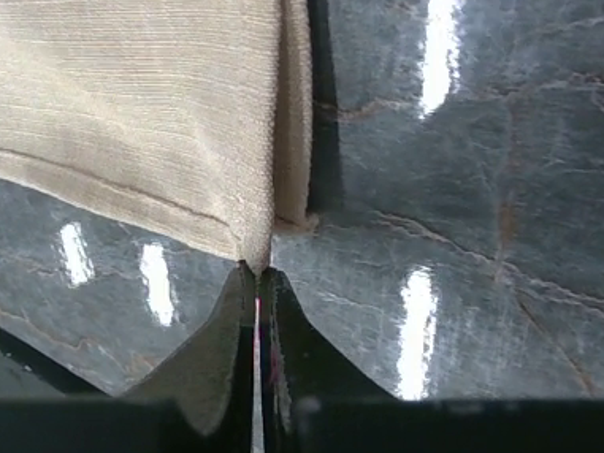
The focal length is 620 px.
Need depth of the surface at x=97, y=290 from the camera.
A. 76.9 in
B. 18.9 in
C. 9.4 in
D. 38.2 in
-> C
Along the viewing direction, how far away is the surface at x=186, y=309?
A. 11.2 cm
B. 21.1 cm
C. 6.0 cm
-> B
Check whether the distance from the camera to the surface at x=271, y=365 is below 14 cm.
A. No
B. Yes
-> B
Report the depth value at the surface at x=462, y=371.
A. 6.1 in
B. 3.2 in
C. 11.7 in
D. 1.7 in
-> A
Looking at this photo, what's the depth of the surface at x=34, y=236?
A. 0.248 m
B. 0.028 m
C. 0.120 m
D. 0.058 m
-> A
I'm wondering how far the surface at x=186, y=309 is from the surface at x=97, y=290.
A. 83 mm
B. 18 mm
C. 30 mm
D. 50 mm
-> D
